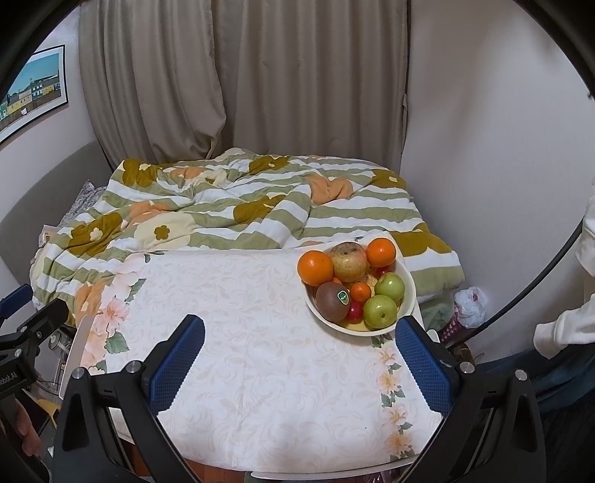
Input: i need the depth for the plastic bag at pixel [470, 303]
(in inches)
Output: ~25.4 in.
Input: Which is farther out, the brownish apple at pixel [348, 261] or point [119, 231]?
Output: Point [119, 231].
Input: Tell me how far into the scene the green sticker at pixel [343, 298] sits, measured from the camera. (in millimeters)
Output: ~323 mm.
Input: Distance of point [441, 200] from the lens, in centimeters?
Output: ~90.7 cm.
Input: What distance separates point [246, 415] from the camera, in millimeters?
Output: ~251 mm.
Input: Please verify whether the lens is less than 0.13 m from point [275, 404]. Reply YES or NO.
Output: NO.
